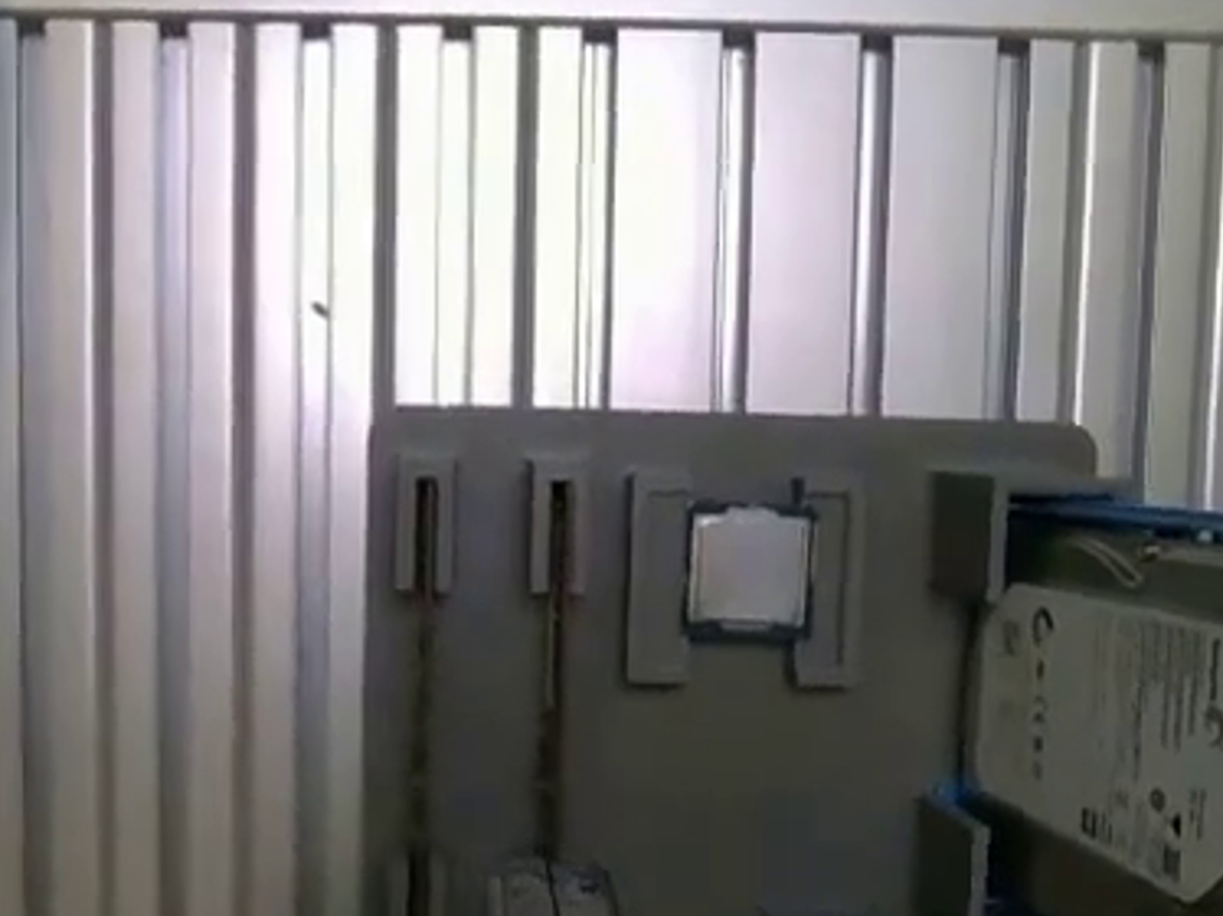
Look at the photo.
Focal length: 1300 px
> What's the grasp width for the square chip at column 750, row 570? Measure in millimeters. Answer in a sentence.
The width across the square chip at column 750, row 570 works out to 34 mm.
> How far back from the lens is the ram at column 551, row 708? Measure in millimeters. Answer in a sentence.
In this image, the depth of the ram at column 551, row 708 is roughly 365 mm.
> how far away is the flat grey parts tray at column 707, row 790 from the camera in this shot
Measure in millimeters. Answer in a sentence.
The flat grey parts tray at column 707, row 790 appears at a camera distance of 371 mm.
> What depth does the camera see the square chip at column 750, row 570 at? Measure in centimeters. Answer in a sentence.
In camera coordinates, the square chip at column 750, row 570 has a depth of 35.5 cm.
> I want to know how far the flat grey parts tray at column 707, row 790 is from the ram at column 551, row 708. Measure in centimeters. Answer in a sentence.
The actual distance between the flat grey parts tray at column 707, row 790 and the ram at column 551, row 708 is close to 5.2 cm.
